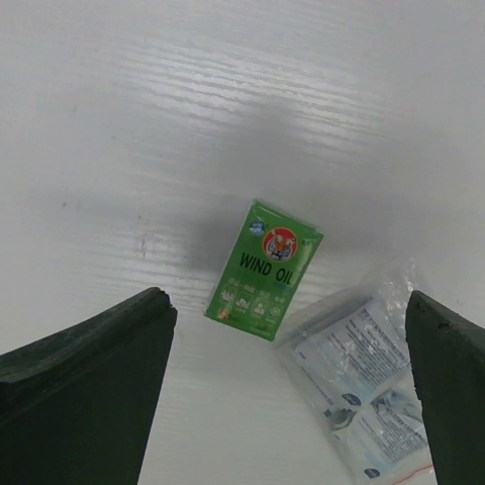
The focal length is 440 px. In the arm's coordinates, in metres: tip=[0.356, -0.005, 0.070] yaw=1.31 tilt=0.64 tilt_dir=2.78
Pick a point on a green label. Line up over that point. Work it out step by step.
Green label: at (278, 241)
Spot straight below the gripper: (284, 259)
Offset right in the image: about -0.002 m
Offset up in the image: about 0.009 m
Image right, in the arm's axes = (cos(yaw), sin(yaw)) = (cos(1.31), sin(1.31)) = (0.258, 0.966)
Image up, in the arm's axes = (-sin(yaw), cos(yaw)) = (-0.966, 0.258)
Move = offset right * image right + offset up * image up = -0.002 * (0.258, 0.966) + 0.009 * (-0.966, 0.258) = (-0.009, 0.000) m
Goal = tip + move = (0.356, -0.005) + (-0.009, 0.000) = (0.347, -0.005) m
Distance to move = sqrt((-0.009)^2 + 0.000^2) = 0.009 m
Lined up already (within 0.02 m)? 0.009 < 0.02, so yes
